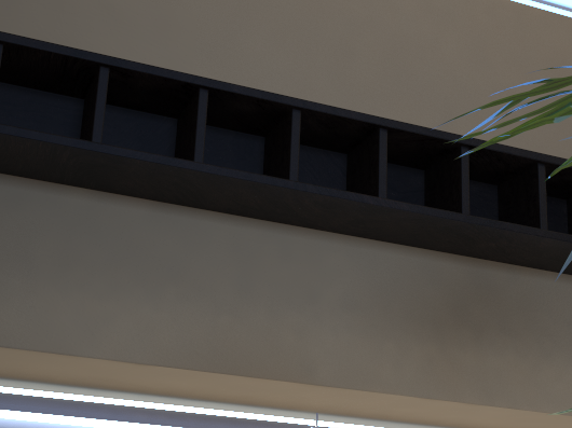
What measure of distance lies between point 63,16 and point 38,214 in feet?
1.56

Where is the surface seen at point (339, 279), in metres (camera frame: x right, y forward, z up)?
(0.12, 2.23, -0.15)

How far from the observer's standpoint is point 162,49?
2.24 m

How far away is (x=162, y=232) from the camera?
2.10 metres

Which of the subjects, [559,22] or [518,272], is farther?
[559,22]

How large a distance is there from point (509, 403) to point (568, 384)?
0.61 ft

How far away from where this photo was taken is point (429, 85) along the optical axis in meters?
2.50

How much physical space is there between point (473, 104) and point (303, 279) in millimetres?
719

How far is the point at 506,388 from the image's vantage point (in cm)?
231

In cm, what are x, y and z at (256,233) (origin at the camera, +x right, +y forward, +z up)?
(-7, 218, -4)

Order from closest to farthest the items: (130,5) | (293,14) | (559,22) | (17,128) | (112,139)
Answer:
(17,128) < (112,139) < (130,5) < (293,14) < (559,22)

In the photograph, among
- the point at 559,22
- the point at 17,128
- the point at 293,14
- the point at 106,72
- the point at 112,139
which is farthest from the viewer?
the point at 559,22

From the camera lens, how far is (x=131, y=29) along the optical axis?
7.29 ft

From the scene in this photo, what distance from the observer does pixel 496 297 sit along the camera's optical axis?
7.81 feet

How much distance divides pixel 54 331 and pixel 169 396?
19.6 inches

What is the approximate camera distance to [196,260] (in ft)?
6.91

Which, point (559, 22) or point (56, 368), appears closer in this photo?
point (56, 368)

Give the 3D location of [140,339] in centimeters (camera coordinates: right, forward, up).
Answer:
(-31, 200, -26)

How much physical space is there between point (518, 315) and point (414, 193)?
40 cm

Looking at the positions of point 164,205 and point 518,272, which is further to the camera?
point 518,272

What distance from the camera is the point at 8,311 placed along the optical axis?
1.91 metres

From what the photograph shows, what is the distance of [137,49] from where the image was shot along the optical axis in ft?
7.26

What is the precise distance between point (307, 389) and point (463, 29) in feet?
3.55
